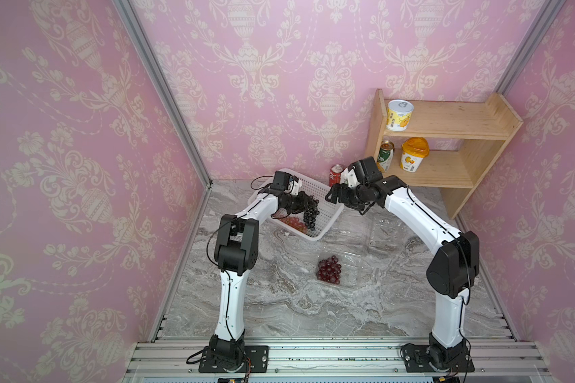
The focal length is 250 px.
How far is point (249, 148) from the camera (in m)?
1.117
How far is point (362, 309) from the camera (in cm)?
85.1
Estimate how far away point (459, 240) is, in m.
0.527
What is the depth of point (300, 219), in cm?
101.8
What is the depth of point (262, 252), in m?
0.987
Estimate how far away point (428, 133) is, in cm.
76.8
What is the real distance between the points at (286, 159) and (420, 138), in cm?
57.7
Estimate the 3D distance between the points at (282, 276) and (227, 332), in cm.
30.4
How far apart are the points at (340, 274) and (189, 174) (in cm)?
78.5
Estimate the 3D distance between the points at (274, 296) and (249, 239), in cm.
36.6
